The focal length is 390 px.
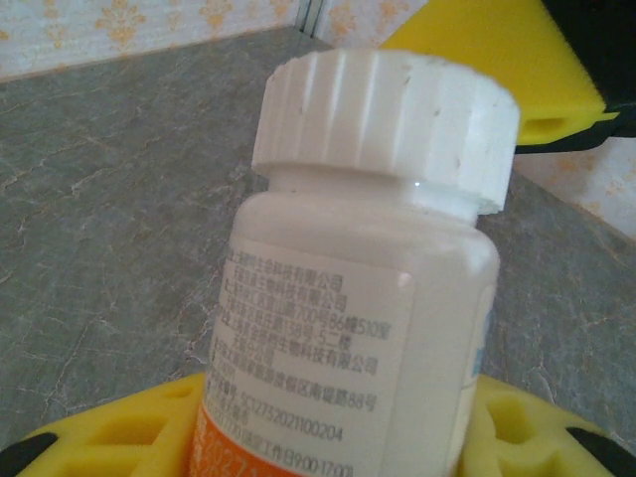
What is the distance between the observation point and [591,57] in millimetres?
93

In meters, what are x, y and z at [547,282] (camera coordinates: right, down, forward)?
(0.249, 0.046, 0.413)

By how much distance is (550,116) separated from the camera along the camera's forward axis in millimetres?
95

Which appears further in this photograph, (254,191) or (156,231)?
(254,191)

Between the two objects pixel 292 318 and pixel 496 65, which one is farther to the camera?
pixel 496 65

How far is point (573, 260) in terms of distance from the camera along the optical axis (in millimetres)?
456

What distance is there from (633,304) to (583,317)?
0.302 feet

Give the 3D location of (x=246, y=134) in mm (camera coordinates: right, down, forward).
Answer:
(-72, -114, 425)

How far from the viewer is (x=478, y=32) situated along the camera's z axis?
10.3 cm

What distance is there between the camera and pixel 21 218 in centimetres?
28.1

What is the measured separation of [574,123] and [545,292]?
14.28 inches

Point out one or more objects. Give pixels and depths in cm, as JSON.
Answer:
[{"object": "bottle", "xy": [368, 299], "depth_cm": 5.1}]

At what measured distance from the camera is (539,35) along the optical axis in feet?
0.322

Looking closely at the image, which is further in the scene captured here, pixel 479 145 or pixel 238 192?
pixel 238 192

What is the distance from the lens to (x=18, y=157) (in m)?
0.315

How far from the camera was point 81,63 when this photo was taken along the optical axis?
0.421 metres

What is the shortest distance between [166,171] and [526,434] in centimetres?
34.8

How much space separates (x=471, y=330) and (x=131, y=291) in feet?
0.859
